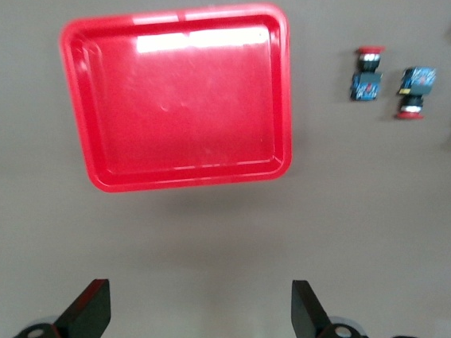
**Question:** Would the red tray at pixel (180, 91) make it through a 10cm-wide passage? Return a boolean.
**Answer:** false

